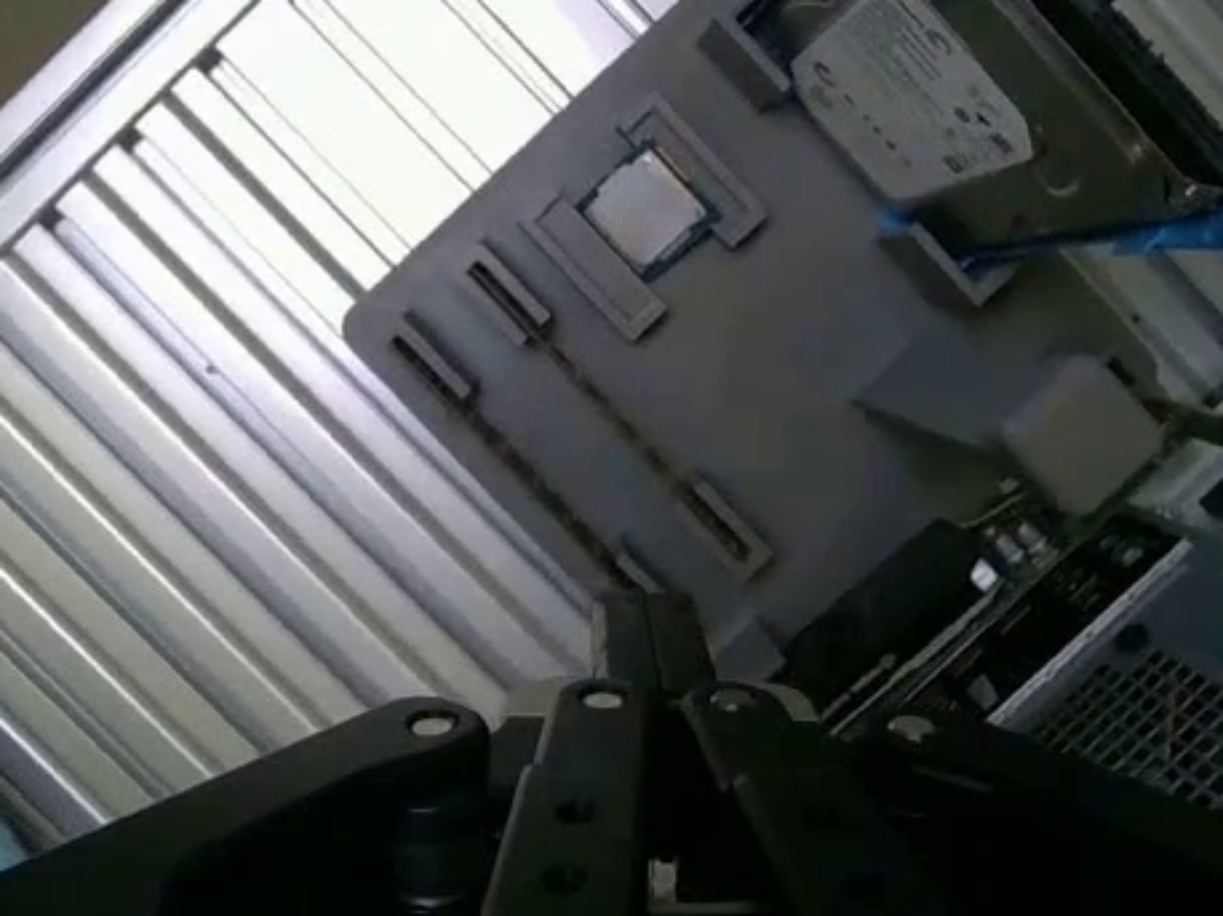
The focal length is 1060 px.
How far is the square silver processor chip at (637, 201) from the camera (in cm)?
36.7
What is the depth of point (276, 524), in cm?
38.0
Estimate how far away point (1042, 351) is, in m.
0.373
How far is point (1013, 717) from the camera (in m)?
0.325
